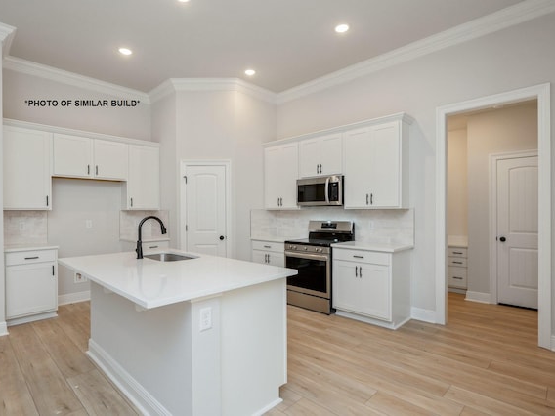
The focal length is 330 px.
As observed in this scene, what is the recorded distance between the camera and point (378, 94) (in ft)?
13.9

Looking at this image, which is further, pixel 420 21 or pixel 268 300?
pixel 420 21

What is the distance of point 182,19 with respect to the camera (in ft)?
10.7

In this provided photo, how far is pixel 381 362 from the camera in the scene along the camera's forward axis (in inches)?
110

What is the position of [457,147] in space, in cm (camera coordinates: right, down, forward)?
(304, -102, 561)

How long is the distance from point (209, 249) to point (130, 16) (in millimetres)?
3017

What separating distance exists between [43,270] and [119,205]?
1463 mm

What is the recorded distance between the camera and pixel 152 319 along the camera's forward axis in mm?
2053

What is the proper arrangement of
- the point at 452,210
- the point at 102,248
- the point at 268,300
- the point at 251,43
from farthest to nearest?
the point at 452,210, the point at 102,248, the point at 251,43, the point at 268,300

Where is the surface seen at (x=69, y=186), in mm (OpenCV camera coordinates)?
(-2906, -308, 4492)

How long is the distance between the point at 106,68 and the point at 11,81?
3.80ft

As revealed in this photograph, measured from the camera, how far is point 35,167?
3907mm

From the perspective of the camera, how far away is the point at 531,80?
3143 mm

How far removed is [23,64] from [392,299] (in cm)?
532

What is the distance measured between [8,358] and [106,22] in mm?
3301

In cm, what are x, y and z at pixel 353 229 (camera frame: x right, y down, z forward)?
(102, 30, 443)

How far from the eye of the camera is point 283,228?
17.5 feet

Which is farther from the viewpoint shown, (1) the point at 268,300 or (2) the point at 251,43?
(2) the point at 251,43

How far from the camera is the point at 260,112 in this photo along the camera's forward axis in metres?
5.29

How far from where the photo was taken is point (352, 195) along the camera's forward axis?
163 inches

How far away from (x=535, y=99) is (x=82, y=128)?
549 centimetres

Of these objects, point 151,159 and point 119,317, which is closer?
point 119,317

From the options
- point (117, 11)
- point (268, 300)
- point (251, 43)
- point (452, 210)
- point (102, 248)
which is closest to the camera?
point (268, 300)
